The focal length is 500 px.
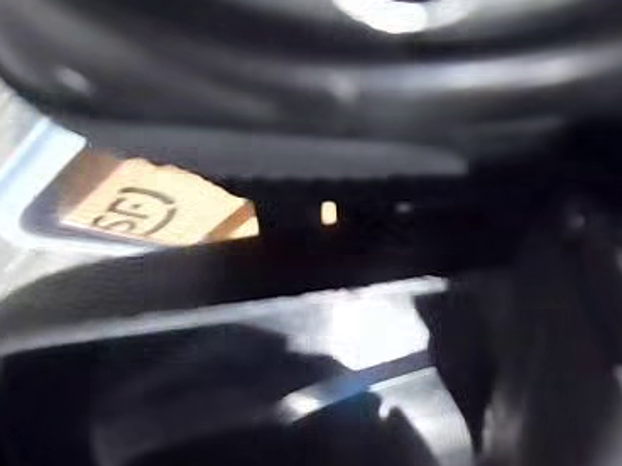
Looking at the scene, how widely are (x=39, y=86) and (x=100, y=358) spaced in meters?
0.078

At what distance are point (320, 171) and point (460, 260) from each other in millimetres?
27

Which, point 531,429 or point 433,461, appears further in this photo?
point 433,461

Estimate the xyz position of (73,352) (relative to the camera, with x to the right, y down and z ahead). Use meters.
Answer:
(-0.052, 0.027, 0.118)

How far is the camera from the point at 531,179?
0.195 feet

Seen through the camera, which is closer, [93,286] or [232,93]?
[232,93]

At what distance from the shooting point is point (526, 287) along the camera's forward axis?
63mm

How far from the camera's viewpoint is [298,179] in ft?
0.247

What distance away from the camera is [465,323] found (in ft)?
0.342

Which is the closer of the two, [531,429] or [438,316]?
[531,429]

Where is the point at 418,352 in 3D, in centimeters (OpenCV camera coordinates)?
(2.5, 2.8, 11.5)

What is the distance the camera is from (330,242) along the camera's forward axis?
8.6cm

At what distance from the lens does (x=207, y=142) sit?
63mm

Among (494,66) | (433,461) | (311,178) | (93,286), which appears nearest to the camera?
(494,66)

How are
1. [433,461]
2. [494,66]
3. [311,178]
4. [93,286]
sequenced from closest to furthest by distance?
[494,66] < [311,178] < [93,286] < [433,461]

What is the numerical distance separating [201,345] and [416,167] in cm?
7.4

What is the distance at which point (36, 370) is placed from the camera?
11.8cm

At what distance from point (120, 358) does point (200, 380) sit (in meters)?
0.018

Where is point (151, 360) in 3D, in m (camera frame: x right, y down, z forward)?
(-0.036, 0.029, 0.118)

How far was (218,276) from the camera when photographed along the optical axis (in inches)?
3.41

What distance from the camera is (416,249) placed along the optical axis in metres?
0.080

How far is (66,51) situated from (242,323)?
2.89 inches

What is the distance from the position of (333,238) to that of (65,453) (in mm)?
86
